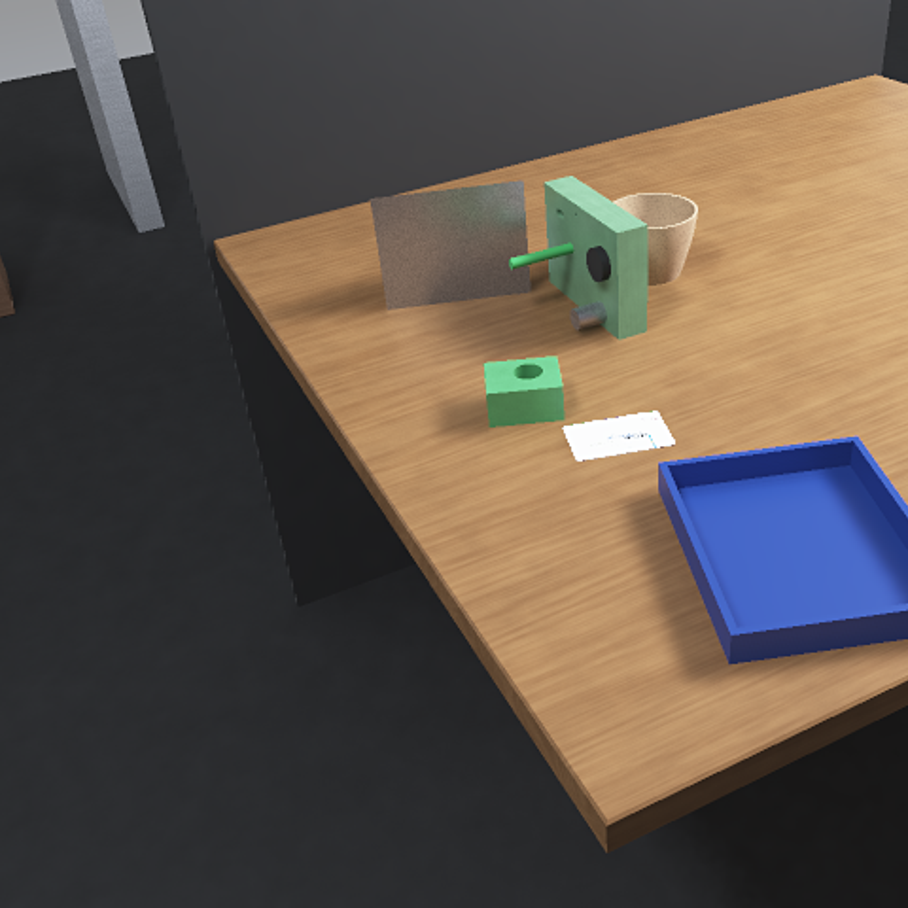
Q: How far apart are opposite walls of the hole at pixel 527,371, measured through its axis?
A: 27 millimeters
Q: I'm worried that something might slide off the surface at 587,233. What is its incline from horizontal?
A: 90°
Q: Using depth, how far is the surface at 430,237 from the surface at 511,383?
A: 249 millimeters
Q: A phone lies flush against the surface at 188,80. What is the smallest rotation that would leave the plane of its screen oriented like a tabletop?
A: 90°
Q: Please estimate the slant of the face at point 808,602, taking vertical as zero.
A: 90°
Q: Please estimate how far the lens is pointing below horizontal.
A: 35°
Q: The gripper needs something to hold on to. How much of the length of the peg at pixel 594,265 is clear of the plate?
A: 9 millimeters
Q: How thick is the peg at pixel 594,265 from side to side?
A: 34 millimeters
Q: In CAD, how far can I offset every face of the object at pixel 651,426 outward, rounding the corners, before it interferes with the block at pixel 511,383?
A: 10 millimeters
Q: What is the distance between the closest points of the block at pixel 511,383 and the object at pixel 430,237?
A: 199 millimeters
